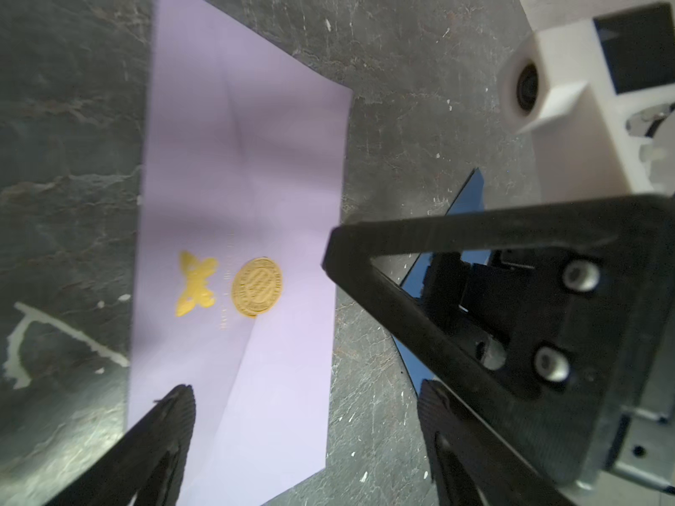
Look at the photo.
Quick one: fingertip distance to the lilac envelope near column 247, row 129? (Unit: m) Close to 0.112 m.
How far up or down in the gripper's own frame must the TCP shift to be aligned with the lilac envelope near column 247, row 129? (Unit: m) Move the gripper 0.072 m up.
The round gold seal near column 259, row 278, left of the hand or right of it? Left, no doubt.
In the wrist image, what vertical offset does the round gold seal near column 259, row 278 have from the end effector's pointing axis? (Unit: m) 0.008 m up in the wrist view.
